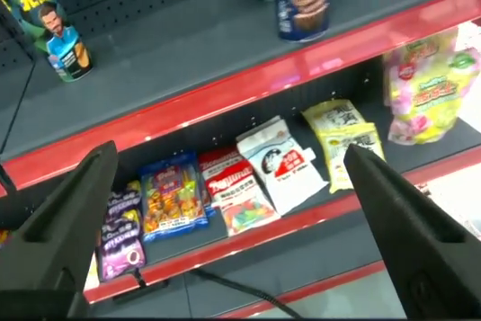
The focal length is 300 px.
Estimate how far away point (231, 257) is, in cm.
105.8
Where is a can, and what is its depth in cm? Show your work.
Location: (302, 13)
Endpoints: (277, 20), (328, 20)
Span in pixels = 328 - 277 = 51 px
Actual span ≈ 6.1 cm
Distance = focal length × actual span / span in pixels = 300 × 6.1 / 51 = 35.9 cm
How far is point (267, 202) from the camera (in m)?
0.700
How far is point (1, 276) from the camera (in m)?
0.066
